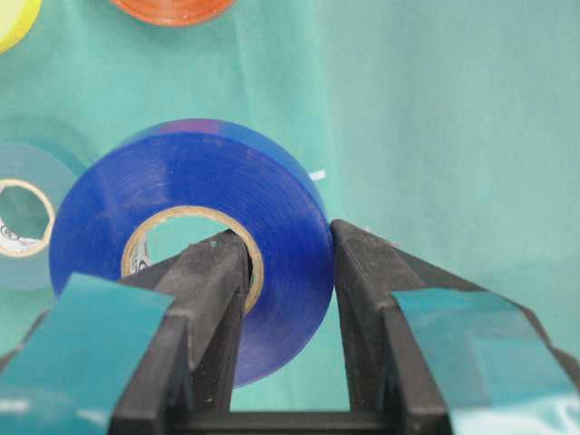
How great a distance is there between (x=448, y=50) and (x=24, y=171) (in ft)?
0.692

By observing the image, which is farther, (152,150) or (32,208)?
(32,208)

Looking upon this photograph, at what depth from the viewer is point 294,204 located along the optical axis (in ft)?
0.460

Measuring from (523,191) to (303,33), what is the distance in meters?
0.143

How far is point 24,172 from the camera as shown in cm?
26.5

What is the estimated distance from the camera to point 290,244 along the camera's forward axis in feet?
0.474

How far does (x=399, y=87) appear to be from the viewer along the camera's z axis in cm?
28.7

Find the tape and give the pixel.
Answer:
(195, 236)

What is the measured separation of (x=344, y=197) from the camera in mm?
298

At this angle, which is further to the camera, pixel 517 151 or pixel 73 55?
pixel 517 151

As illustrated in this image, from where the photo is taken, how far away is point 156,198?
140 millimetres

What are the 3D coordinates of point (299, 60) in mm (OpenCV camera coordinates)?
(9, -74, 278)

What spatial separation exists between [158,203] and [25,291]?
192 mm

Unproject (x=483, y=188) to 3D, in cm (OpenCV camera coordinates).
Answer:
(10.7, -1.4, 30.3)

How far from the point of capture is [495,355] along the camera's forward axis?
73 mm

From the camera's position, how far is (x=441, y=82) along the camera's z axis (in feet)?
0.944

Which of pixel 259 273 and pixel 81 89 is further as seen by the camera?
pixel 81 89
